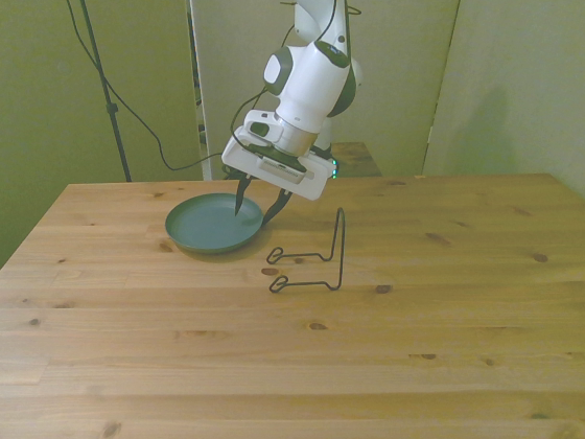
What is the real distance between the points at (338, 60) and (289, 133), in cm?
13.6
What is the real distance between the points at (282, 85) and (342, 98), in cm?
13.1
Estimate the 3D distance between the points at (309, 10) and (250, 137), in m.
0.312
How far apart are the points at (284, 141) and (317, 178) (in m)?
0.102
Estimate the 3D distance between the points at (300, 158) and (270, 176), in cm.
6.5
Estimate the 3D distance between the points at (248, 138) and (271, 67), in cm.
13.5
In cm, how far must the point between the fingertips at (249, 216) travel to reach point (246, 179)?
9.0
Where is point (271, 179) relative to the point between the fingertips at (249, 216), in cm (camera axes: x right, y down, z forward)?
4.1, -7.1, -6.6
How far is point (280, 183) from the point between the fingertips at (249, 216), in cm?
10.7
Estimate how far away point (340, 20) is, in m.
0.777
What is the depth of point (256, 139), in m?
0.706
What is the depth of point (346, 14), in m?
0.785
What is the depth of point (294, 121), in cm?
67.1
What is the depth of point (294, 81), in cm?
65.8
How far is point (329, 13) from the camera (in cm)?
78.1
